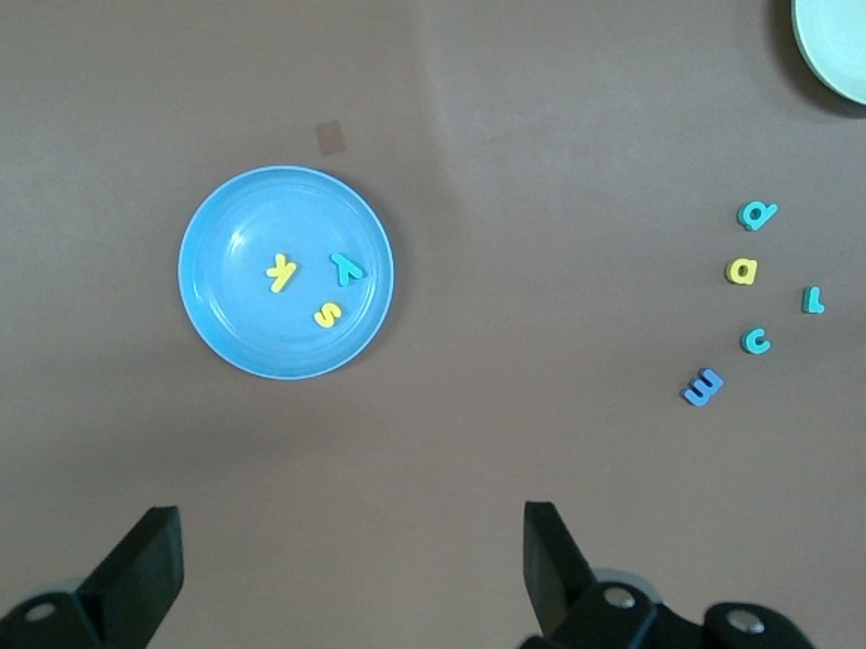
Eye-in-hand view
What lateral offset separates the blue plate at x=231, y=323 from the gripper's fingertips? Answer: 14.4 cm to the left.
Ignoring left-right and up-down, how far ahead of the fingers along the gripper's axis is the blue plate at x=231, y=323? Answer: About 38.9 cm.
